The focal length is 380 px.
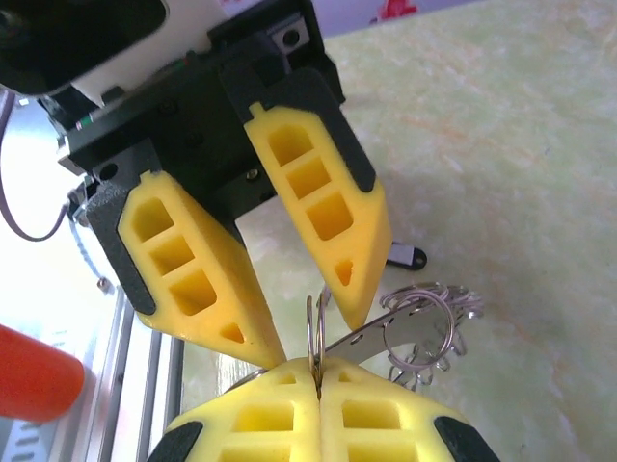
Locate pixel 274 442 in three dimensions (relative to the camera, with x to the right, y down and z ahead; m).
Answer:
(-0.006, 0.033, 0.058)

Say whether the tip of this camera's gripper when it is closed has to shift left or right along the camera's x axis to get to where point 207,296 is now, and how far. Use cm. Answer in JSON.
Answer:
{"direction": "left", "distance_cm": 3.1}

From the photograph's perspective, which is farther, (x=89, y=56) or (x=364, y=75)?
(x=364, y=75)

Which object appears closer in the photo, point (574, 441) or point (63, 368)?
point (574, 441)

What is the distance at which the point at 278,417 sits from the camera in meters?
0.07

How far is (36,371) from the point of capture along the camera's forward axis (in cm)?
26.1

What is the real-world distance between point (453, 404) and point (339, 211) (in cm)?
21.0

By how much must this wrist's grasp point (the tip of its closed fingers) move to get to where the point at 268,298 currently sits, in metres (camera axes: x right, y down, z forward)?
(-0.038, 0.021, 0.227)

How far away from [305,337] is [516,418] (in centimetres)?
15.2

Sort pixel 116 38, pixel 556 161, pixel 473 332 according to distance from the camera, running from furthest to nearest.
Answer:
1. pixel 556 161
2. pixel 473 332
3. pixel 116 38

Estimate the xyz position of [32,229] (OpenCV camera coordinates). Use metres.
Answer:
(-0.321, -0.002, 0.427)

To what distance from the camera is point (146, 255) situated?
3.99 inches

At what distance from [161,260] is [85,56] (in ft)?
0.18

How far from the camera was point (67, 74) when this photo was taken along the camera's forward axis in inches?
3.77

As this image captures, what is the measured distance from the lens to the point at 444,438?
0.188 ft

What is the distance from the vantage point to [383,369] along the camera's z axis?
0.27 meters

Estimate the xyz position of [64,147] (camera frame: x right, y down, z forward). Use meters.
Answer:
(-0.078, -0.027, 0.118)

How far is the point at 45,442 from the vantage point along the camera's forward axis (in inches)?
11.21

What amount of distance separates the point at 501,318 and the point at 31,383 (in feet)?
1.11

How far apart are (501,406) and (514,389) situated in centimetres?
1.5

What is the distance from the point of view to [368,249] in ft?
0.31

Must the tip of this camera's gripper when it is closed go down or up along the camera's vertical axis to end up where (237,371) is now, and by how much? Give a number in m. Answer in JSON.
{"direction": "down", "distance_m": 0.071}

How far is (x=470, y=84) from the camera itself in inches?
17.07

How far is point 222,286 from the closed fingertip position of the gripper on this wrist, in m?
0.03

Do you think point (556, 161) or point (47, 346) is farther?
point (556, 161)

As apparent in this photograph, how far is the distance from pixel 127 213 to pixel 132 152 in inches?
0.88

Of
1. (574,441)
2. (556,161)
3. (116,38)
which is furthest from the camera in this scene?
(556,161)
